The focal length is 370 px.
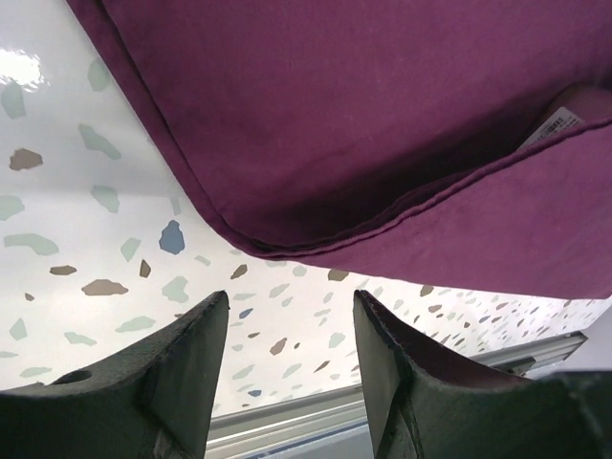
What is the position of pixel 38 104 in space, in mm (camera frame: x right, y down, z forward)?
(-97, -45, 130)

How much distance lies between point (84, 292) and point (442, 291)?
0.966 feet

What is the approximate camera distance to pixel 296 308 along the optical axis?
0.895ft

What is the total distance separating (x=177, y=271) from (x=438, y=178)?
17.2 centimetres

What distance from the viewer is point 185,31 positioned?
13.4 centimetres

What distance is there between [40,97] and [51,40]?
0.79 inches

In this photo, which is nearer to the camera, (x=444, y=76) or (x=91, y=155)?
(x=91, y=155)

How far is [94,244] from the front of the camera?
17.2 centimetres

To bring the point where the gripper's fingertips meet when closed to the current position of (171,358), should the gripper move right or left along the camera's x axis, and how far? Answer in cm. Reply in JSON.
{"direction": "left", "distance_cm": 2.4}

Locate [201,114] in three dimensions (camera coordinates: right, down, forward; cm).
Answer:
(-4.6, -4.9, 15.4)

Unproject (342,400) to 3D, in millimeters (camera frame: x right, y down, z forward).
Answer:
(35, 190, 421)

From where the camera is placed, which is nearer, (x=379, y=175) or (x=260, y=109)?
(x=260, y=109)

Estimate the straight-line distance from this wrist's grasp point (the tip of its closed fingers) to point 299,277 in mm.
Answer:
103

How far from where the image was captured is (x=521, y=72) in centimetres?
21.7

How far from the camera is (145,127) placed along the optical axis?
0.15 metres

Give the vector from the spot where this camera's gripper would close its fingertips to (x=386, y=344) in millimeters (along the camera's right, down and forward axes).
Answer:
(26, 3, -58)

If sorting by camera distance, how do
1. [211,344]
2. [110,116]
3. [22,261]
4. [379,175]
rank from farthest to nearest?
[379,175], [22,261], [110,116], [211,344]

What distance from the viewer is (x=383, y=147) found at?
0.684ft

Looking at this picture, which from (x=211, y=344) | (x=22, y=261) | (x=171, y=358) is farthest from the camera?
(x=22, y=261)

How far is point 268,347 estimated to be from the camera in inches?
11.36

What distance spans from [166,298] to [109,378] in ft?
0.49

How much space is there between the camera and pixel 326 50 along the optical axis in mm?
161

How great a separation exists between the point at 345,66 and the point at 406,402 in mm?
145

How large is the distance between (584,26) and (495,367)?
53.5cm

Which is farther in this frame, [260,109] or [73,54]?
[260,109]

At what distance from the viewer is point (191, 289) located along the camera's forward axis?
0.22 meters

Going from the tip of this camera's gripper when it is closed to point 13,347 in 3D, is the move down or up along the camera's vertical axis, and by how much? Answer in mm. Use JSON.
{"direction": "down", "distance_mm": 35}
